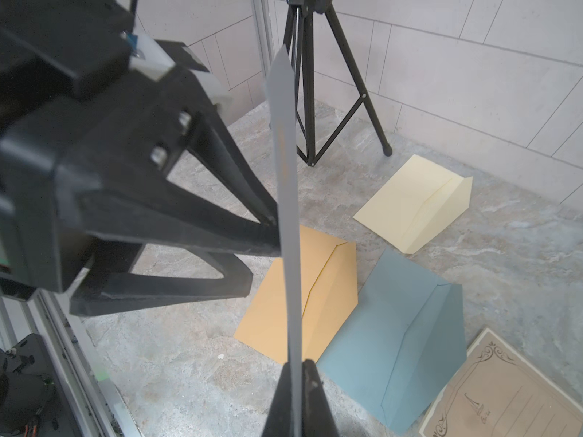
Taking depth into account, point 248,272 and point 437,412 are 0.321 m apart.
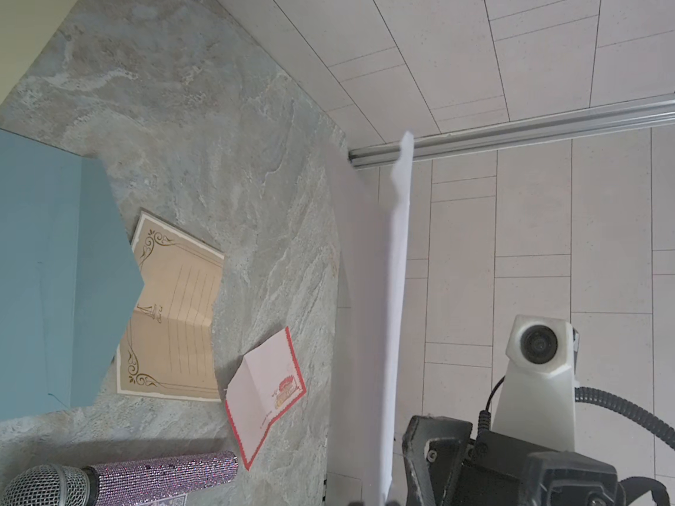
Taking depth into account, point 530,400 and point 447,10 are 0.469 m apart.
